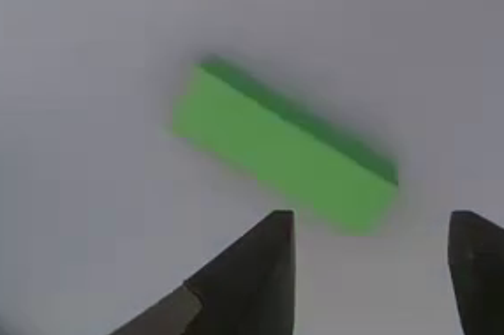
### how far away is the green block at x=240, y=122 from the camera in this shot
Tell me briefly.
The distance from the camera to the green block at x=240, y=122 is 18.3 cm.

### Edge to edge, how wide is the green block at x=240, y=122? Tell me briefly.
A grasp on the green block at x=240, y=122 requires a jaw opening of about 2.8 cm.

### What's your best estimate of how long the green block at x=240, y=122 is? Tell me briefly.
The estimate for the length of the green block at x=240, y=122 is 7.4 cm.

